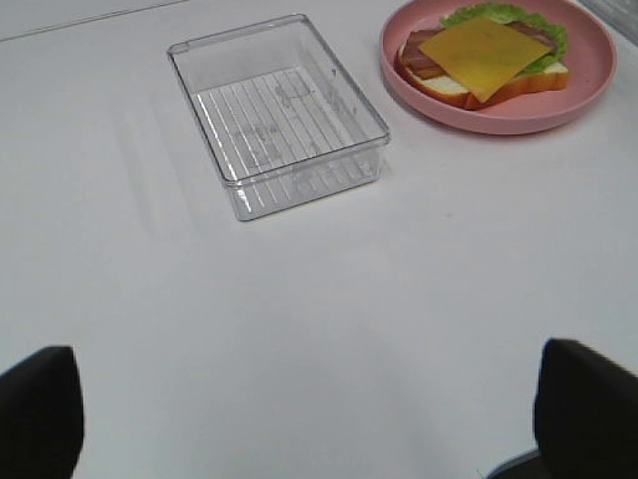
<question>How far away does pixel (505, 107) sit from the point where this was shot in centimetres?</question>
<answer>54.7</answer>
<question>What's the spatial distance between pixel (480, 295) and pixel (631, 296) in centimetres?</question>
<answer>10.0</answer>
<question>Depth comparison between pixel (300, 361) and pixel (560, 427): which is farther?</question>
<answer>pixel (300, 361)</answer>
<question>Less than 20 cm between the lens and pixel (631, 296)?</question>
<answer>Nope.</answer>
